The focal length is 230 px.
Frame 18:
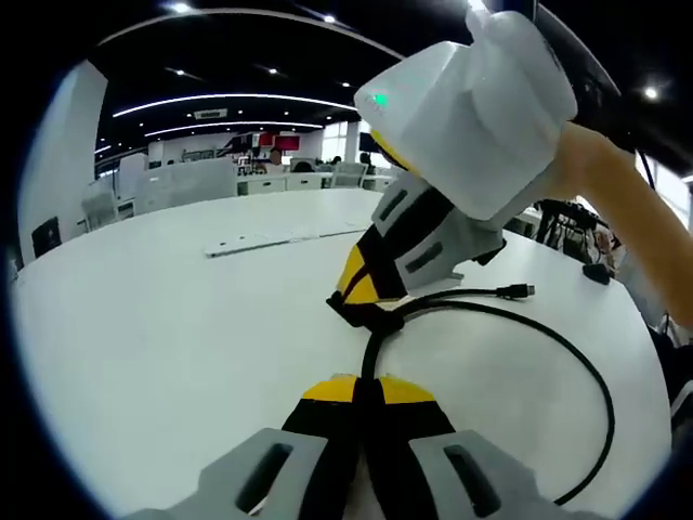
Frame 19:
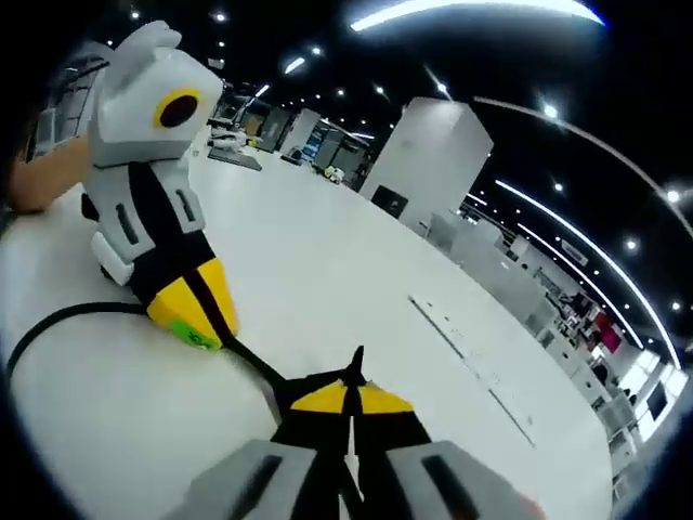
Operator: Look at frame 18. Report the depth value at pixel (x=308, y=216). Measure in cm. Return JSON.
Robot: {"estimate_cm": 48.3}
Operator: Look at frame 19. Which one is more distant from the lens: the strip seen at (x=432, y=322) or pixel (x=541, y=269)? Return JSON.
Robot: {"estimate": "pixel (x=541, y=269)"}
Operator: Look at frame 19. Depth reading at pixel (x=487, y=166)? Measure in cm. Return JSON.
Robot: {"estimate_cm": 365.2}
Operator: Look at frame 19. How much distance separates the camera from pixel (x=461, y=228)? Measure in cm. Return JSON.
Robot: {"estimate_cm": 213.6}
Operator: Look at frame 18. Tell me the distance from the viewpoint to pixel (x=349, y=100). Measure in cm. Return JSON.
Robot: {"estimate_cm": 450.8}
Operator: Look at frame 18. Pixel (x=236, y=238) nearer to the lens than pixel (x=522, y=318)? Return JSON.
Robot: {"estimate": false}
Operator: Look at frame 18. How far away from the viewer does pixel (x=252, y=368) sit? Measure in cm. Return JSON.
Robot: {"estimate_cm": 12.2}
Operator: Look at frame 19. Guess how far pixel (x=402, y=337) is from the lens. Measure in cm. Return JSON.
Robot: {"estimate_cm": 22.7}
